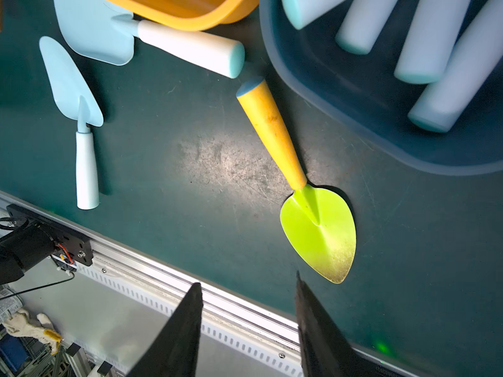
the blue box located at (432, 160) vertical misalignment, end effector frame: up: 43 millimeters
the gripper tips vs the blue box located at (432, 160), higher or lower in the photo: lower
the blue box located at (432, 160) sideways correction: right: 101 millimeters
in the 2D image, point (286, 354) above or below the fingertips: below
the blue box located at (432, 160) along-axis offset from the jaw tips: 50 millimeters
